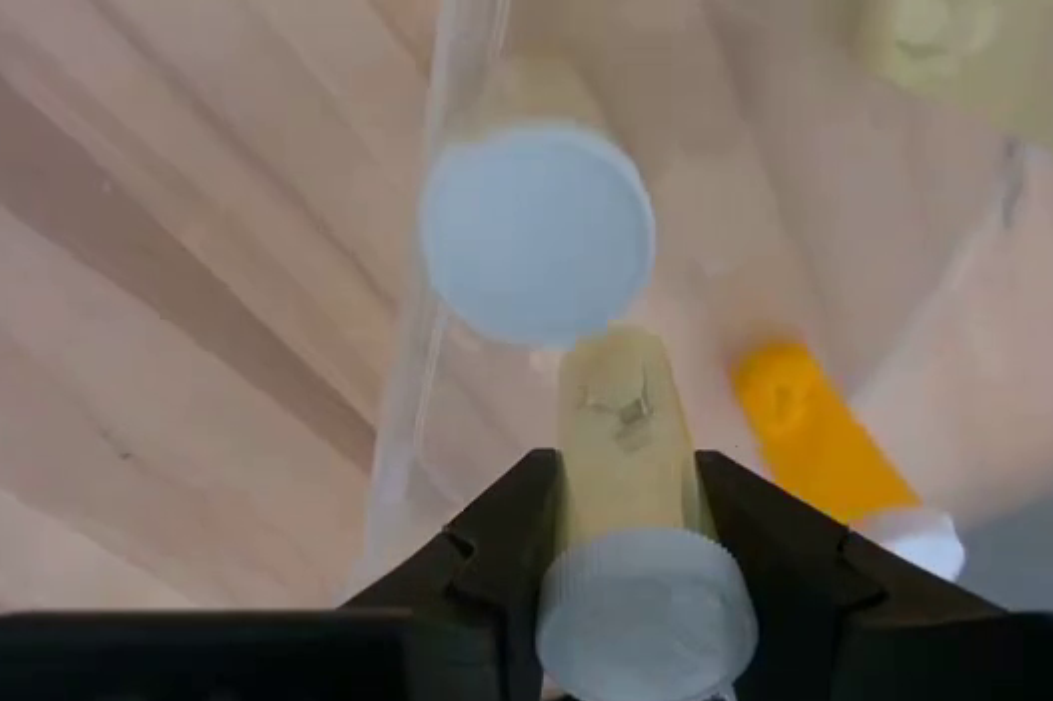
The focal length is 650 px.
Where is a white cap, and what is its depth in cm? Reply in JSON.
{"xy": [648, 622], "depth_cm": 7.5}
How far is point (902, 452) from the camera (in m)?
0.200
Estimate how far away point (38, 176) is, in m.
0.126
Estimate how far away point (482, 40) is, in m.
0.121
